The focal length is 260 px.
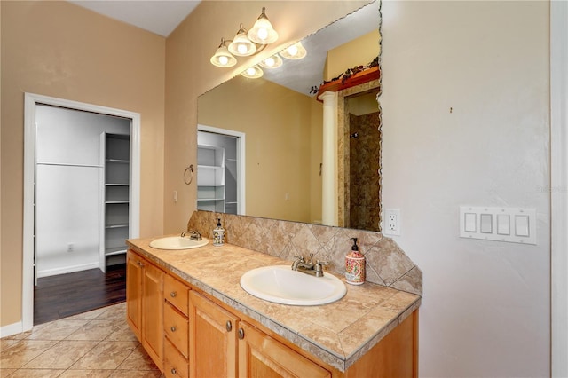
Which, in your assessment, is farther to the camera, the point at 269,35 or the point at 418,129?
the point at 269,35

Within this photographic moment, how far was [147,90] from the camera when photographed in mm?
2992

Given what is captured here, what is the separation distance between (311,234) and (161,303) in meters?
1.02

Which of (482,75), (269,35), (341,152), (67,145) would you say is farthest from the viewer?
(67,145)

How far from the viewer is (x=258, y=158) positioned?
1.86 m

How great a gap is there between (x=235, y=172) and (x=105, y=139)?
9.55 ft

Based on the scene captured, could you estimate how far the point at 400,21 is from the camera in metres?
1.12

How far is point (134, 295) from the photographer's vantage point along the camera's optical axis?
200 centimetres

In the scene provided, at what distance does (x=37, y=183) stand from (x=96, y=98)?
1.80 metres

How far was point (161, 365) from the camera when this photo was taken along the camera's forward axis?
161 cm

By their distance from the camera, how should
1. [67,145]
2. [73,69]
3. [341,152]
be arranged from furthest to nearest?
[67,145], [73,69], [341,152]

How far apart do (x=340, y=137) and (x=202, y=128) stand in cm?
148

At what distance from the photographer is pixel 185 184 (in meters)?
2.67

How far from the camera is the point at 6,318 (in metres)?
2.19

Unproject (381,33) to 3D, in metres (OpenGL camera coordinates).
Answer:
(0.44, 0.71, -1.19)

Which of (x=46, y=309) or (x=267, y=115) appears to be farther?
(x=46, y=309)

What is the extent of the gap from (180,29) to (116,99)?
1022mm

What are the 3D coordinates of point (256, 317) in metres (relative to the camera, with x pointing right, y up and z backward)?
(-0.10, -0.46, -0.93)

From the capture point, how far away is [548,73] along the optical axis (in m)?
0.81

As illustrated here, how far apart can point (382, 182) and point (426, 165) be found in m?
0.20

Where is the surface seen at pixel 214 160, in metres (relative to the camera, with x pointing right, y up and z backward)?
(-0.60, 0.25, -2.26)

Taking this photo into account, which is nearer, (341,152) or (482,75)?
(482,75)

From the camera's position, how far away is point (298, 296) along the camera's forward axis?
127 cm
